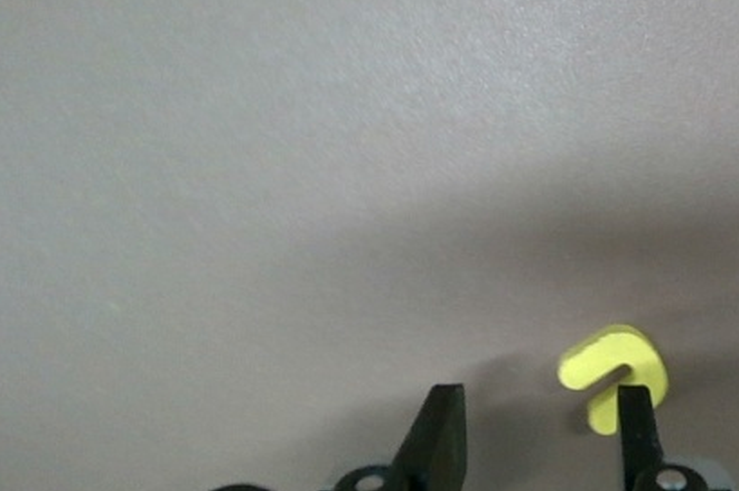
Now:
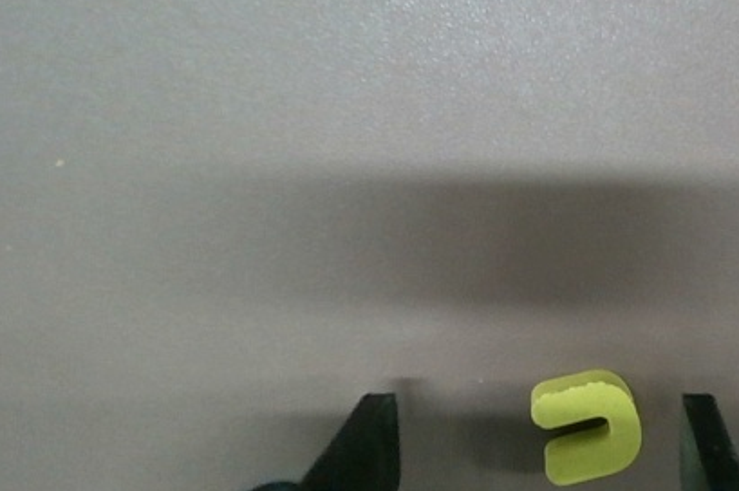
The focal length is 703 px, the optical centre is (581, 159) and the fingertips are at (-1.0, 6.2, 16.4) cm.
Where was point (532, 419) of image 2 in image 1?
[564, 383]
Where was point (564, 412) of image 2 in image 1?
[588, 370]
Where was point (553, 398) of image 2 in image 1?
[575, 360]
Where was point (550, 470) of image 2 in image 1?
[595, 422]
